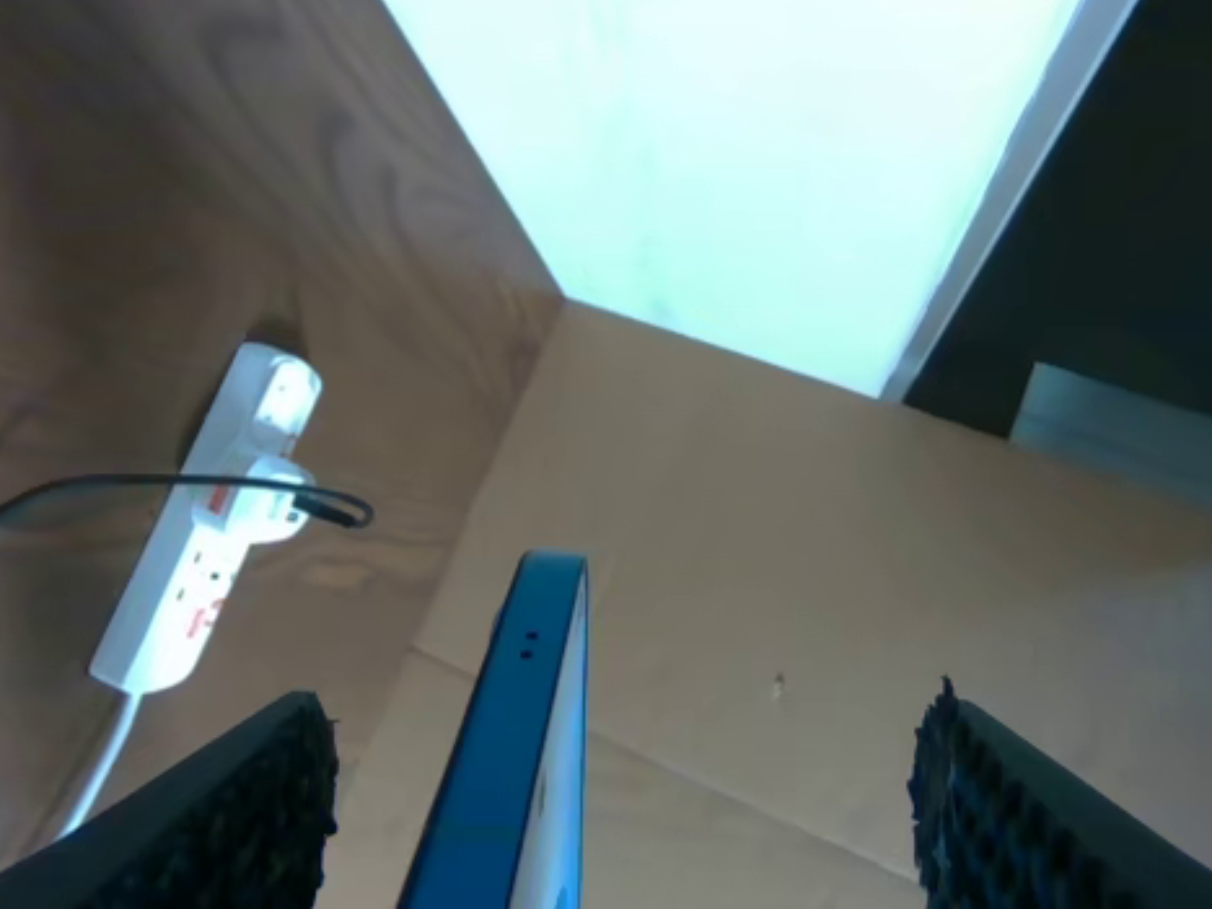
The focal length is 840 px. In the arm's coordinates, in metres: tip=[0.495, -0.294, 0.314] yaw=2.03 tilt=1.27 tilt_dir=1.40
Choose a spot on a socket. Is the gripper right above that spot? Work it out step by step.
Socket: pixel (203, 519)
Spot straight below the gripper: left of the image
Gap right in the image ~ 0.073 m
Gap up in the image ~ -0.314 m
Image right, in the arm's axes = (cos(yaw), sin(yaw)) = (cos(2.03), sin(2.03)) = (-0.443, 0.896)
Image up, in the arm's axes = (-sin(yaw), cos(yaw)) = (-0.896, -0.443)
Move = gap right * image right + gap up * image up = 0.073 * (-0.443, 0.896) + (-0.314) * (-0.896, -0.443) = (0.249, 0.205) m
Target = tip + move = (0.495, -0.294) + (0.249, 0.205) = (0.744, -0.089) m
Length of the move = sqrt(0.249**2 + 0.205**2) = 0.323 m
Lined up (within 0.02 m)? 0.323 >= 0.02, so no
